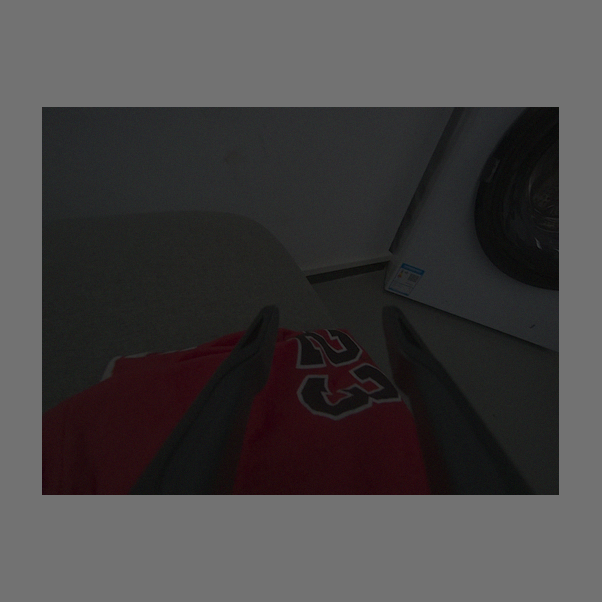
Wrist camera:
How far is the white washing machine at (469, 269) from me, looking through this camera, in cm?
71.3 cm
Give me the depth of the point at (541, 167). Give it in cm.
48.8 cm
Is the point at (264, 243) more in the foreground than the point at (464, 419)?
no
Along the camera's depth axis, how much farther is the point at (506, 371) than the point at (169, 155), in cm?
29.9 cm
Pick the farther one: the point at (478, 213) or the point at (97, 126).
the point at (478, 213)
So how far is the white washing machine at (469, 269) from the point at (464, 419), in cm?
80.3 cm
